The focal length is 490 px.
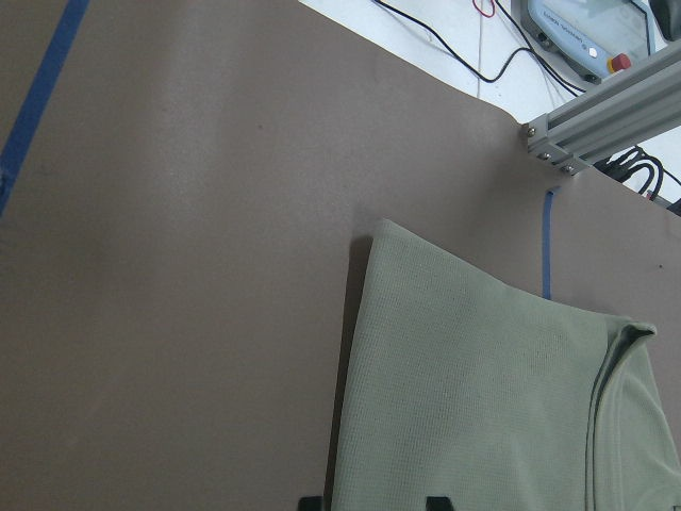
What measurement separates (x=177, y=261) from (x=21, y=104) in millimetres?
113

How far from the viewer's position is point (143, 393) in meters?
0.254

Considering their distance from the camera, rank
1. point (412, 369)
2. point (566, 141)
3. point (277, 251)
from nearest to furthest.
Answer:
1. point (277, 251)
2. point (412, 369)
3. point (566, 141)

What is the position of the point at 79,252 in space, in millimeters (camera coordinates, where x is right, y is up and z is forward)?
(-135, 3, 255)

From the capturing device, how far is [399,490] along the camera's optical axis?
0.312 metres

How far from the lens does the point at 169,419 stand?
25.7 cm

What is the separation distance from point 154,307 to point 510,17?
2.164ft

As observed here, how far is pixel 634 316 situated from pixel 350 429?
344 millimetres

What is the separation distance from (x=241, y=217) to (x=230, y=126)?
0.201ft

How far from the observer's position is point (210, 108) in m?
0.312

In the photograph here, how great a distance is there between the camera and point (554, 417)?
39.8cm

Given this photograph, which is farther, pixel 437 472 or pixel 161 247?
pixel 437 472

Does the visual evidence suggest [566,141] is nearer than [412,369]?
No

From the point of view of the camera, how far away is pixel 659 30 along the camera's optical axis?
0.922 m

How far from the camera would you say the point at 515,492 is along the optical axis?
358 millimetres

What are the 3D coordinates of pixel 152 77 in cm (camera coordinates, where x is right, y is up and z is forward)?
(-11.3, 10.9, 29.8)

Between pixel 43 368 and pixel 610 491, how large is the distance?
428mm

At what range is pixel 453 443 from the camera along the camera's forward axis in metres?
0.342

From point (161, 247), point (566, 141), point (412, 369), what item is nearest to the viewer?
point (161, 247)

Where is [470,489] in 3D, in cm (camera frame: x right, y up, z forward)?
(8.9, -15.8, 33.9)

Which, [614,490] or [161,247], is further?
[614,490]

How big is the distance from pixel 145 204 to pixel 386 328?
0.171 meters

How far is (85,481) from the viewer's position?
232 millimetres
